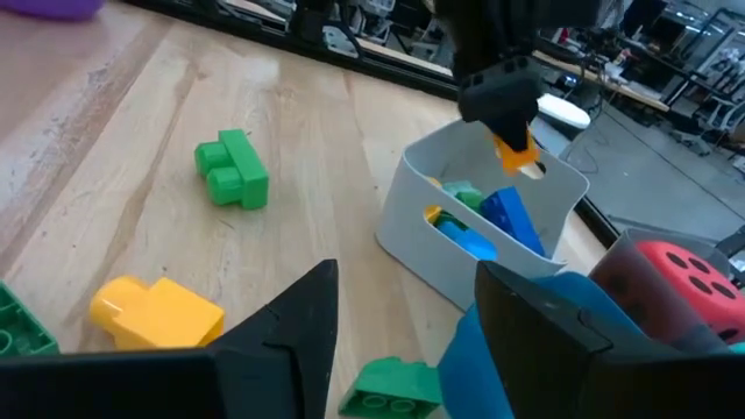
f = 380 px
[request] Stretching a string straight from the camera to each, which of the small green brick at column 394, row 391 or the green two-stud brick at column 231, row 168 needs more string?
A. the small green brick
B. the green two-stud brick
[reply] B
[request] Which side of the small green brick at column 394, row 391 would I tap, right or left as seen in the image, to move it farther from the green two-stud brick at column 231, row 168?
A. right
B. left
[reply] B
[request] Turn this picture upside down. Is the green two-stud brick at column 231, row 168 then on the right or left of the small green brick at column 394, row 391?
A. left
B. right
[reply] B
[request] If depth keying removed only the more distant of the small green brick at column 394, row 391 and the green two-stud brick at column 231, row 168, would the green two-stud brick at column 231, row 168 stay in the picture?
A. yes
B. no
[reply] B
